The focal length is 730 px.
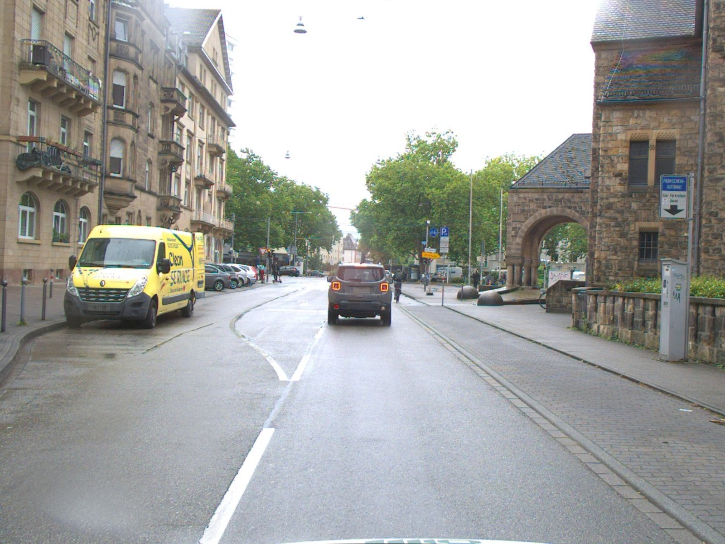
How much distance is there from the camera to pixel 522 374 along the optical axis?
35.0 feet

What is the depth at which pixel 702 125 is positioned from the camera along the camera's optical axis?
2233cm

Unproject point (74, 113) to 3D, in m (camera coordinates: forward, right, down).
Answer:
(34.39, -13.38, -7.02)

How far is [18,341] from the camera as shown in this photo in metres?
13.4

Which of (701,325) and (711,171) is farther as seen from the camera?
(711,171)

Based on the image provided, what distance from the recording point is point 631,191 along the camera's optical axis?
920 inches

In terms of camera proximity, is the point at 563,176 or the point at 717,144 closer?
the point at 717,144

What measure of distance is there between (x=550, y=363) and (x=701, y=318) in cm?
297

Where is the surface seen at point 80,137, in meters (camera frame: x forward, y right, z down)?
(35.56, -13.56, -6.16)

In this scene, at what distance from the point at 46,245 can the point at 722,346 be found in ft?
93.0

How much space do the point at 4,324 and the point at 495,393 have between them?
32.9 ft

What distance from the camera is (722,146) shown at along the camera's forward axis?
2022 centimetres

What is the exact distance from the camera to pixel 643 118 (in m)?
22.9

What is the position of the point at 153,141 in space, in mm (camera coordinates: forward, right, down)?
(49730, -14094, -8378)

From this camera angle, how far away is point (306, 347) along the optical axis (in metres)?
14.0

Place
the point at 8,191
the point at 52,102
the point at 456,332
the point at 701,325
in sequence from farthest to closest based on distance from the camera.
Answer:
the point at 52,102 → the point at 8,191 → the point at 456,332 → the point at 701,325

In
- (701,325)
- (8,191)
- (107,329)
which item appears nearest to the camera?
(701,325)

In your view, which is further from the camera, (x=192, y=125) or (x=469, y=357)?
(x=192, y=125)

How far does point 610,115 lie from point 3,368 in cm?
1983

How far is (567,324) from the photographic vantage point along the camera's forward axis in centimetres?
2120

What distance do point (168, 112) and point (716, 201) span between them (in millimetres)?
39858

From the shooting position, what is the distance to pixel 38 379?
966 centimetres

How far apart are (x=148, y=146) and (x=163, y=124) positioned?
4533 mm
